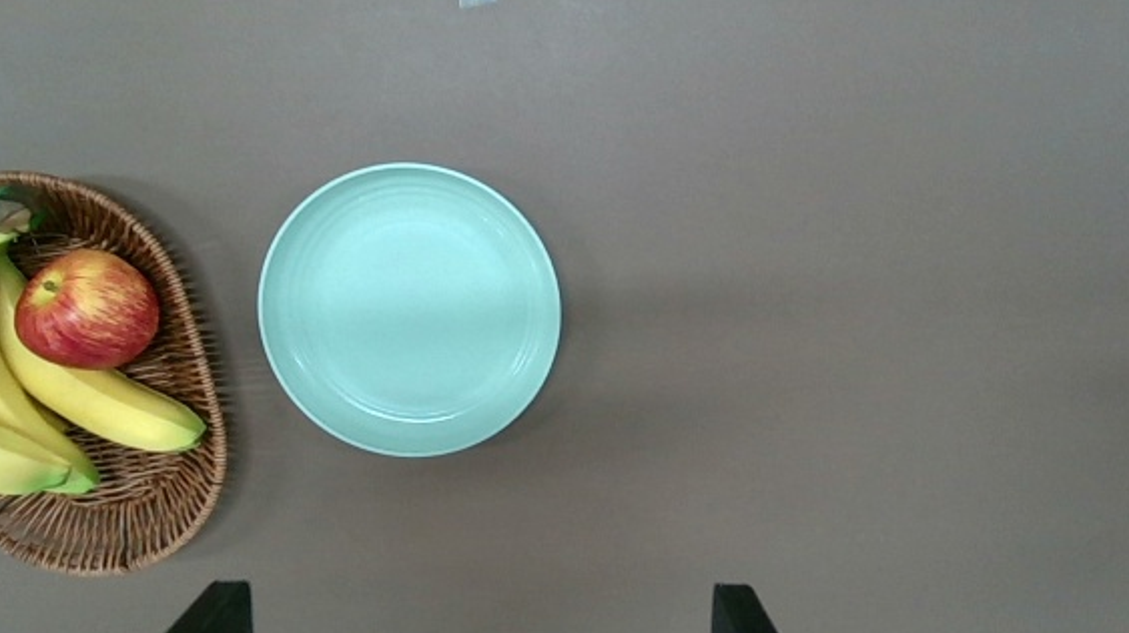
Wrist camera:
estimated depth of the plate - 530 millimetres
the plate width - 199 millimetres
